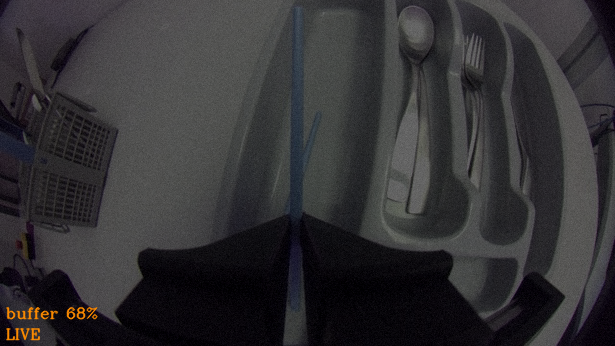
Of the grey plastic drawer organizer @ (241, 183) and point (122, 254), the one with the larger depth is point (122, 254).
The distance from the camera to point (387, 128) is 11 cm.
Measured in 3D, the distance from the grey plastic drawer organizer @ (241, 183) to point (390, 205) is 11 cm.
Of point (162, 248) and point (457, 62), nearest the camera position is point (457, 62).
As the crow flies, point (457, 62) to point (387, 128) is 11 cm.
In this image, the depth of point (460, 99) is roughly 14 cm.
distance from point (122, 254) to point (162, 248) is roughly 8 cm
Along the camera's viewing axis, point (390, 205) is 15 cm out.
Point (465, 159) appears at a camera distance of 12 cm.
